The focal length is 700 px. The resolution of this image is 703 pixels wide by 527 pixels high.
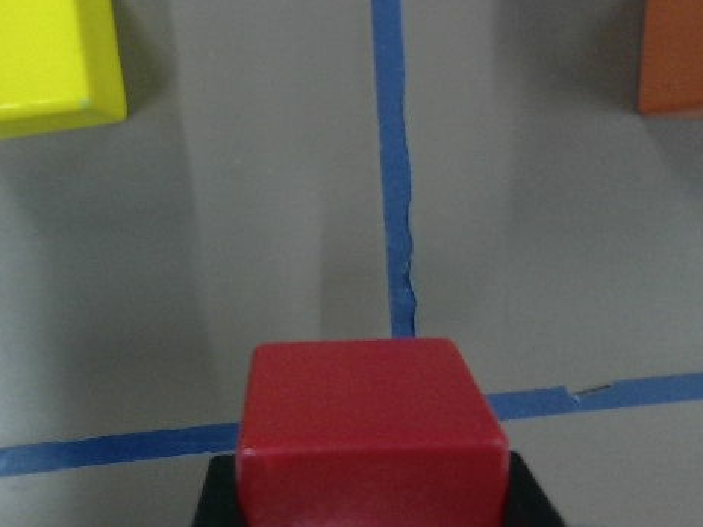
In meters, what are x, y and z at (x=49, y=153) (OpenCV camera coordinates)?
(-0.092, -0.034, 0.209)

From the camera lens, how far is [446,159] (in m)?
0.22

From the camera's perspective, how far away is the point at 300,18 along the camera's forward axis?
21.1 centimetres

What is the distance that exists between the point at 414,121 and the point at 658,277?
95mm

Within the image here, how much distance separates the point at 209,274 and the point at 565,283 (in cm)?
11.5

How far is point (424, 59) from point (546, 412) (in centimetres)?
12.1

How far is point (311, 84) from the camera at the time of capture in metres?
0.21

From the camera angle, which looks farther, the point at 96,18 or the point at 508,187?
the point at 508,187

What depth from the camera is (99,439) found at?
223mm

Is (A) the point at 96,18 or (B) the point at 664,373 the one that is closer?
(A) the point at 96,18

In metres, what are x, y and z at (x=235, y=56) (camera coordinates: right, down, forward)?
(-0.035, -0.063, 0.210)

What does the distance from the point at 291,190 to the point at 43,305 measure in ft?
0.28

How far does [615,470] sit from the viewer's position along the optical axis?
0.796 ft

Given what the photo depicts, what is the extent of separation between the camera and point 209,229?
21.7 cm

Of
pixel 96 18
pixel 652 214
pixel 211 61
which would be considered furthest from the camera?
pixel 652 214

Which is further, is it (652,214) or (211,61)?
(652,214)

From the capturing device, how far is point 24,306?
21.4cm

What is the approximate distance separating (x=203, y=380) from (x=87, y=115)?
0.09 meters

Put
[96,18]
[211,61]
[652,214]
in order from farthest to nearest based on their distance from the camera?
[652,214] → [211,61] → [96,18]

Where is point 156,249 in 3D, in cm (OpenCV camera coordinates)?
(-6.1, -0.4, 21.6)

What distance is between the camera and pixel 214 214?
0.710 feet

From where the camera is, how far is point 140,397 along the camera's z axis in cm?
22.2

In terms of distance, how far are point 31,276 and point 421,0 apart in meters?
0.15
